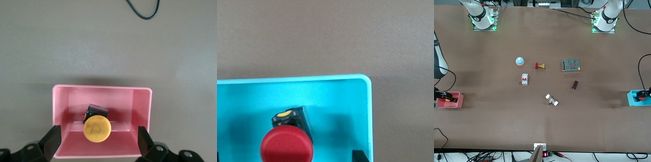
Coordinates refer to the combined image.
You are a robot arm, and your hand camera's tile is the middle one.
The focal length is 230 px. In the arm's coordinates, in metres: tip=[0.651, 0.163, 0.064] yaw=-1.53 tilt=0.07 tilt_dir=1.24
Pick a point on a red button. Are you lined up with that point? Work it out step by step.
Red button: pixel (287, 152)
Going straight down, the gripper lands at: (286, 156)
Error right in the image ≈ 0.000 m
Error up in the image ≈ 0.005 m
Image right, in the arm's axes = (cos(yaw), sin(yaw)) = (cos(-1.53), sin(-1.53)) = (0.041, -0.999)
Image up, in the arm's axes = (-sin(yaw), cos(yaw)) = (0.999, 0.041)
Move = error right × image right + error up × image up = 0.000 × (0.041, -0.999) + 0.005 × (0.999, 0.041) = (0.005, 0.000) m
New position = tip + move = (0.651, 0.163) + (0.005, 0.000) = (0.656, 0.163) m
Length of the move = √(0.005² + 0.000²) = 0.005 m
Lined up (within 0.02 m)? 0.005 < 0.02, so yes
